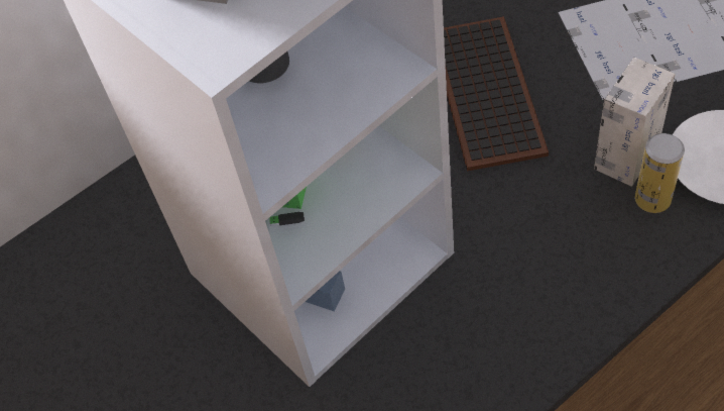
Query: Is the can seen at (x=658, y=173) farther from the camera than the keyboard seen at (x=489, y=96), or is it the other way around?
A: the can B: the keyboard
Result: B
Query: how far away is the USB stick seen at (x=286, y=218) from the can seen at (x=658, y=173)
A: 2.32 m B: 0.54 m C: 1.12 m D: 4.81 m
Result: B
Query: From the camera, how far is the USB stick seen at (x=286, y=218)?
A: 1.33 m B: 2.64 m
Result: A
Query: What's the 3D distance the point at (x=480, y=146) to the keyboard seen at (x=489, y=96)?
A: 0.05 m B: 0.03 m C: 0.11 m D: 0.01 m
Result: C
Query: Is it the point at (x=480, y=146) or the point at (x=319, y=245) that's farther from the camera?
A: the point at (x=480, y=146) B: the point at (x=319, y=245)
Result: A
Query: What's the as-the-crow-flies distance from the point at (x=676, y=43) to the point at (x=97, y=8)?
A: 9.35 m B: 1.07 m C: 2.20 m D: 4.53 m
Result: B
